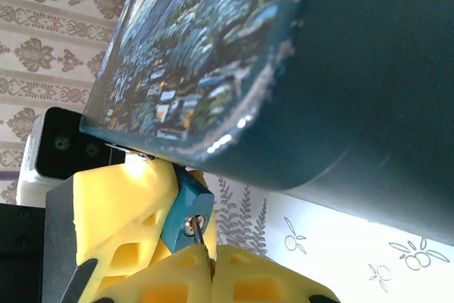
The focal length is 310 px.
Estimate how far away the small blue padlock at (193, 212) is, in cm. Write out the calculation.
Actual size ≈ 1.3 cm
Endpoints: (171, 208), (209, 216)
Size in the image = sqrt((209 - 171)^2 + (216 - 208)^2) = 39 px
Depth = focal length * actual size / size in the image = 310 * 1.3 / 39 = 10.3 cm
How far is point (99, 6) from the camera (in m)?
0.68
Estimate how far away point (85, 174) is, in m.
0.11
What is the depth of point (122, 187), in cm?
10.6
